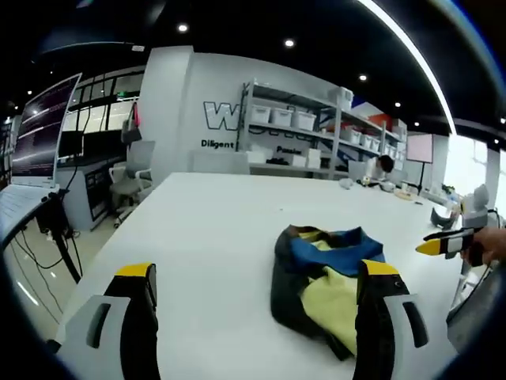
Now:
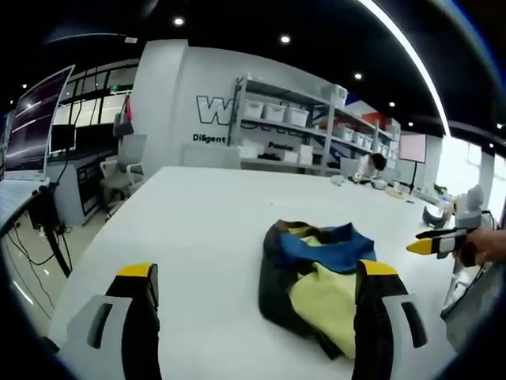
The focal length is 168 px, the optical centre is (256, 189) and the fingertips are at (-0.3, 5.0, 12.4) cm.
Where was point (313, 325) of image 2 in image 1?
[325, 328]
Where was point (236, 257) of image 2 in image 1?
[245, 262]
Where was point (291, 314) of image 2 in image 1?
[304, 317]
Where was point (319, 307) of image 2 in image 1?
[329, 310]
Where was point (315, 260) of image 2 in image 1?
[325, 264]
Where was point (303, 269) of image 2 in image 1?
[313, 273]
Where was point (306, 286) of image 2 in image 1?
[317, 289]
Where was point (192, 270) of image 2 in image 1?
[202, 274]
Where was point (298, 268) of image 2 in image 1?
[308, 272]
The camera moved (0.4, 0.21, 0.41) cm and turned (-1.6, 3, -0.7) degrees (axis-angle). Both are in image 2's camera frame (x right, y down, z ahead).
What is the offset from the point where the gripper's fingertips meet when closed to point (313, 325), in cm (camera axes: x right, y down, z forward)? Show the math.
Match in image 1: (325, 328)
Lens distortion: too large to triangulate
Depth ~ 14.3 cm
Right of the camera ~ 6.8 cm
Down from the camera ~ 16.4 cm
From the fingertips = (right, down, depth) - fingertips = (6.8, 16.4, 14.3) - (-0.3, 5.0, 12.4) = (7.1, 11.4, 1.9) cm
Between the fingers? no
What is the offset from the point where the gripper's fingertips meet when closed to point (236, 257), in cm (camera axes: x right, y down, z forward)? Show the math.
Match in image 1: (245, 262)
Lens distortion: small
Corrected for the turn = (245, 262) rotated by (1.6, -3, 0.7) degrees = (235, 257)
Parallax in x = 235 - 236 = -1 px, too small to triangulate
Depth ~ 28.7 cm
Right of the camera ~ -3.8 cm
Down from the camera ~ 12.4 cm
From the fingertips = (right, down, depth) - fingertips = (-3.8, 12.4, 28.7) - (-0.3, 5.0, 12.4) = (-3.5, 7.4, 16.3) cm
Between the fingers? no
